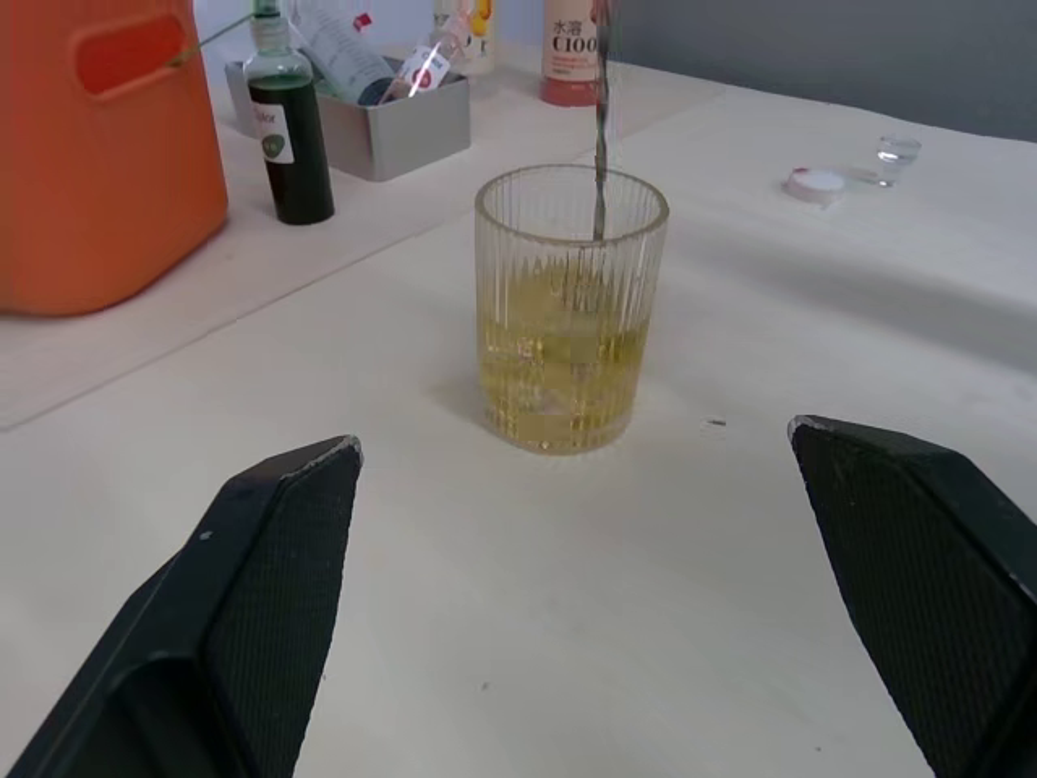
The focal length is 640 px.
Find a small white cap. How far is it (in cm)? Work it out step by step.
Pixel: (819, 187)
Edge pixels: (786, 183), (843, 190)
Apparent span = sqrt((843 - 786)**2 + (190 - 183)**2) = 57 px
Physical span ~ 3.8 cm
Depth = focal length * physical span / apparent span = 640 * 3.8 / 57 = 42.7 cm
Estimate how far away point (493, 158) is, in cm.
51.1
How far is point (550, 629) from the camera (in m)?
0.199
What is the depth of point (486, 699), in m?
0.181
